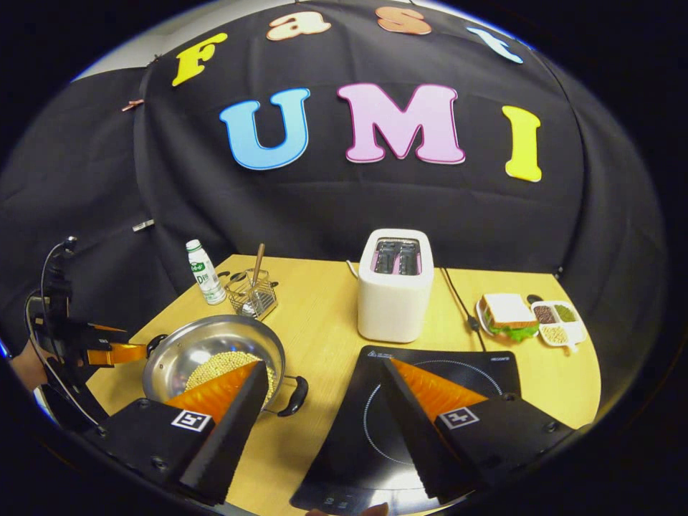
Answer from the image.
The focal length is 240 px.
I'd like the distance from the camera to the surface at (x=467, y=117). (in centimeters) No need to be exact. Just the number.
53
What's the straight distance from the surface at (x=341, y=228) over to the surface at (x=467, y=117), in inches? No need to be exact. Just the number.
25
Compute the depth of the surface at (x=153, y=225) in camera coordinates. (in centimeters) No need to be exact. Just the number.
82
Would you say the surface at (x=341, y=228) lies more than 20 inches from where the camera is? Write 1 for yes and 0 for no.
1
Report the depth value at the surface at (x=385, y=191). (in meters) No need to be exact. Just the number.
0.72
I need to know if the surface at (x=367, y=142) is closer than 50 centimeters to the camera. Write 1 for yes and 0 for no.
0
